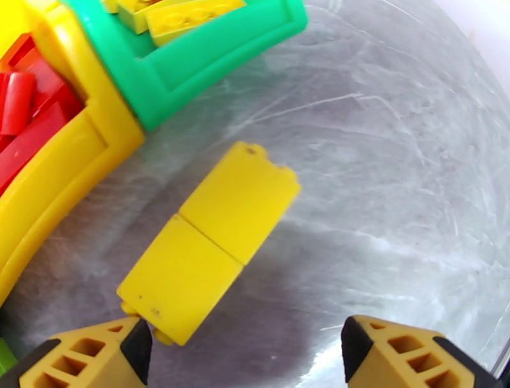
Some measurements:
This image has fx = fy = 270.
For my lab report, what is the width of the yellow brick located at 245,196? -> 32 mm
Which is closest to the camera between the yellow brick located at 245,196 and the yellow lego located at 169,22? -> The yellow brick
